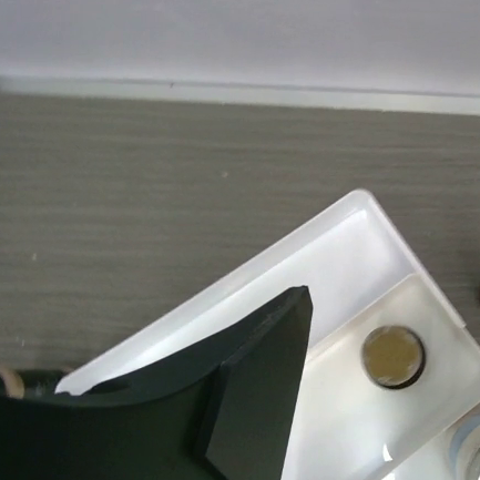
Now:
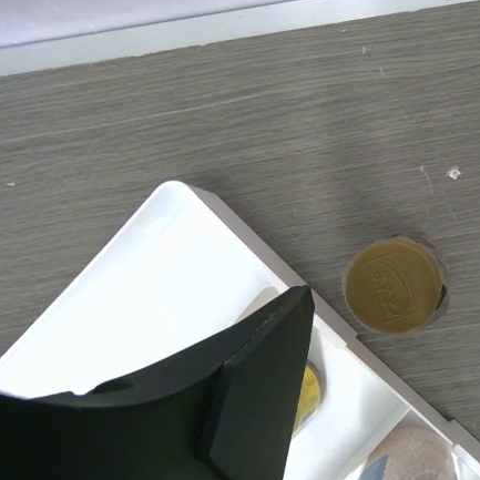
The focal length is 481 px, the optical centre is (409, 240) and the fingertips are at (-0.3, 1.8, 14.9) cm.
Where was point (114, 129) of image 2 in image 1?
[308, 153]
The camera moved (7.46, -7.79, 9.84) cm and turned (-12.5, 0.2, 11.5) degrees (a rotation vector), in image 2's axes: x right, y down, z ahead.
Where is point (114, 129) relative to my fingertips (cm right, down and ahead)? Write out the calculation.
In image 1: (308, 153)
Lens distortion: small
Without the rotation = (308, 153) rotated by (12.5, -0.2, -11.5) degrees = (273, 63)
Disparity in x = 273 − 114 = 159 px
Pixels from centre = 273 − 409 = -136 px
Depth = (focal length × move right − pixels from centre × move ahead) / disparity = (481 × 7.46 − (-136) × 9.84) / 159 = (3588.26 − (-1338.24)) / 159 = 4926.5 / 159 = 31.0 cm
Right of the camera ≈ -19.2 cm
Down from the camera ≈ -7.3 cm
From the fingertips = (right, down, depth) − fingertips = (-19.2, -7.3, 31.0) − (-0.3, 1.8, 14.9) = (-18.9, -9.1, 16.1) cm
If I closed now, would that point be between the fingertips? no
